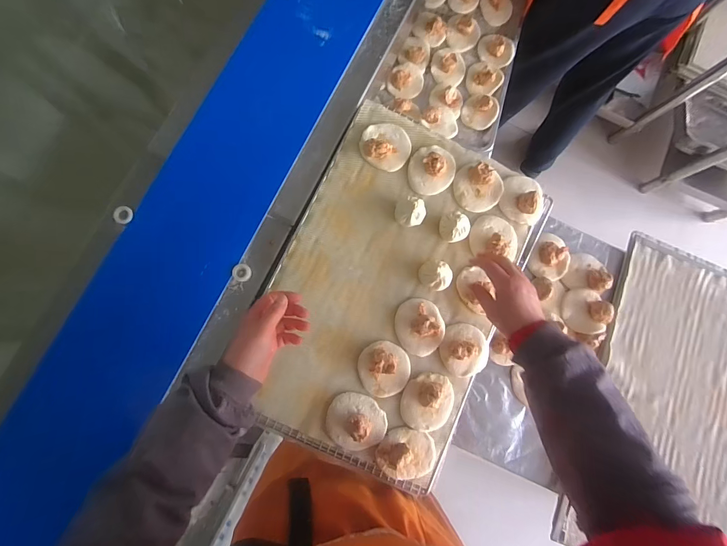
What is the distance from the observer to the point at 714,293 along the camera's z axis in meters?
0.724

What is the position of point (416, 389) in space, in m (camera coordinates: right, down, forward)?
(0.091, 0.201, 0.601)

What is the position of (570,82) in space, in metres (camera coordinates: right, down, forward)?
(0.698, -0.641, 1.176)

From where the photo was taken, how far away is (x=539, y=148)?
140.1 cm

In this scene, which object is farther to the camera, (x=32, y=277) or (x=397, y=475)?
(x=32, y=277)

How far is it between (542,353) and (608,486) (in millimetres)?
143

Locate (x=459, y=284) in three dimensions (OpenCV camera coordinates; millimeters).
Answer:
(175, 20, 639)

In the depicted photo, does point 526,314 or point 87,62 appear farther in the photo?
point 87,62

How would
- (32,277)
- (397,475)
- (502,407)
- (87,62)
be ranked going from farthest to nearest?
(32,277) > (87,62) > (502,407) > (397,475)

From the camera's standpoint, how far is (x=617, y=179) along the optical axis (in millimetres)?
1683

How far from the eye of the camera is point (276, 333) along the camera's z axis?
50.4cm

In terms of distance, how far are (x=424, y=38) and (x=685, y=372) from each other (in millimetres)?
956

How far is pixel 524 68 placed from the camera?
0.990 metres

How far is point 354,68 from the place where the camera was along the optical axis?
68.5 cm

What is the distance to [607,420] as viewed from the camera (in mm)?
376

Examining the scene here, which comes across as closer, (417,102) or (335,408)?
(335,408)

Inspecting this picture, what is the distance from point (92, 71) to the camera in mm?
1222

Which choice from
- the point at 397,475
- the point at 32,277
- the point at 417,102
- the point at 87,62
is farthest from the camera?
the point at 32,277

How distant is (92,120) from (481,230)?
1.528 metres

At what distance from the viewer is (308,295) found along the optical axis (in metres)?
0.611

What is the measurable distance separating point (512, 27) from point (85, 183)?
163.7 cm

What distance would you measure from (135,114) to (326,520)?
167.2cm

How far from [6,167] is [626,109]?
7.994 feet
